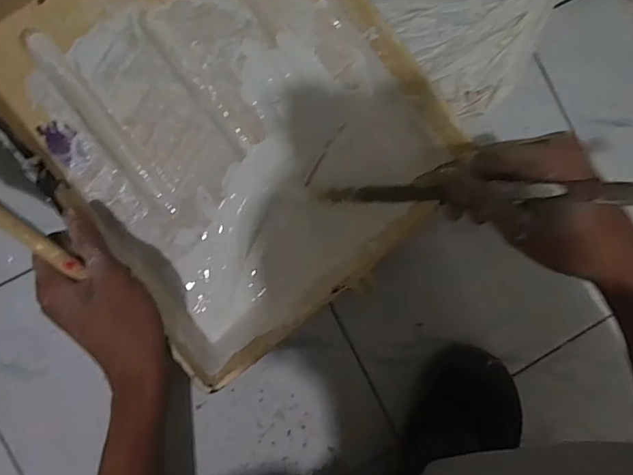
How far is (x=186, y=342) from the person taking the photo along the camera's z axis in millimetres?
361

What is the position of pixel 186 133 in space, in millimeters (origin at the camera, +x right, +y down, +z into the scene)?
(-111, -89, 377)

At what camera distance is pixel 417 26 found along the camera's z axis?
0.410m

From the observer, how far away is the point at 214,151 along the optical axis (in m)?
0.385

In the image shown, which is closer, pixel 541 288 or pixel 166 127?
pixel 166 127

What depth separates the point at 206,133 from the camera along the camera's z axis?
38.1 centimetres

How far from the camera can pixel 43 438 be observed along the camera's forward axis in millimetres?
396

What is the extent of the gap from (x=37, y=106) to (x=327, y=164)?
9.70 inches

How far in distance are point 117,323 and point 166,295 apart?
0.209ft

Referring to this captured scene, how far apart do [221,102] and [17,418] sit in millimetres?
321

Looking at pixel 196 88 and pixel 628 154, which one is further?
pixel 628 154

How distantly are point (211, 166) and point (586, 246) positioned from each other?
0.273m

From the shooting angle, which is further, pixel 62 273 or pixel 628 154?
pixel 628 154

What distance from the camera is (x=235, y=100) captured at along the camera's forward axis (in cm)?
38.2

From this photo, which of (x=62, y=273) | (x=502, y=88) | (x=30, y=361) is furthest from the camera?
(x=502, y=88)

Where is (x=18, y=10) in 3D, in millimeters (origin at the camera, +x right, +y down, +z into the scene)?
(-233, -177, 324)

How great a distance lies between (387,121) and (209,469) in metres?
0.345

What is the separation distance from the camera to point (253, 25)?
37.7cm

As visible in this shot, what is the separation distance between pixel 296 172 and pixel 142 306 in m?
0.176

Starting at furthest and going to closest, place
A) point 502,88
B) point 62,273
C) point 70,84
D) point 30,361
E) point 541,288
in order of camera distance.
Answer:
point 541,288 → point 502,88 → point 30,361 → point 70,84 → point 62,273

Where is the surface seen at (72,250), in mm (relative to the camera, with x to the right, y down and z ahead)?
(-170, 8, 308)

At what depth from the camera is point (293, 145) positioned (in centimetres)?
40.6

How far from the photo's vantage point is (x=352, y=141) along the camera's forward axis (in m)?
0.422
